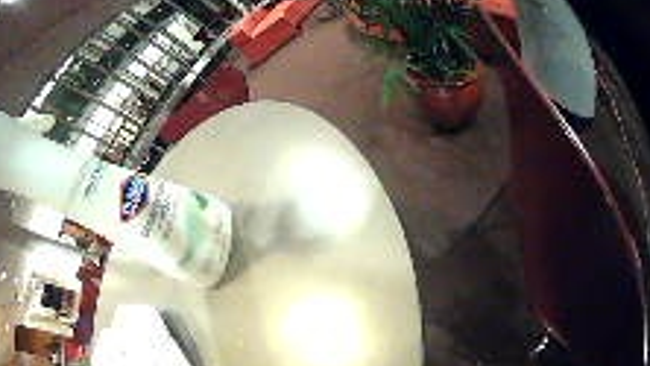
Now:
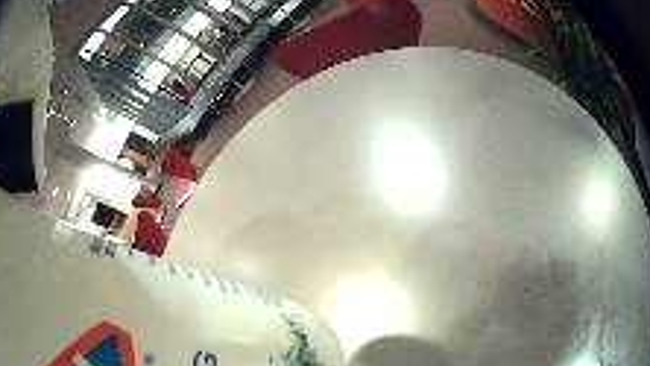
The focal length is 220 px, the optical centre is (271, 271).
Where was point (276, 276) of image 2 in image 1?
[139, 278]
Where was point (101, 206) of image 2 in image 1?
[48, 287]
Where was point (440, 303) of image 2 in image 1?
[177, 256]
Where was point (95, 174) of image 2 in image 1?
[39, 253]
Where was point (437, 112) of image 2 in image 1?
[195, 166]
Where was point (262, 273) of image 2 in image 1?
[135, 280]
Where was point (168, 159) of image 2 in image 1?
hidden
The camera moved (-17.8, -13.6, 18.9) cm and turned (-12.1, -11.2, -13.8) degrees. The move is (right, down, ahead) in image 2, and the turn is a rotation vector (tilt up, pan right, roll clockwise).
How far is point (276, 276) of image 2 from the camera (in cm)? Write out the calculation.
In image 1: (139, 278)
Lens distortion: too large to triangulate
Depth: about 25.1 cm
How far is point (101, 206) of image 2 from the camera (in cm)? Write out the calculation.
In image 1: (48, 287)
Lens distortion: too large to triangulate
Depth: about 446.4 cm
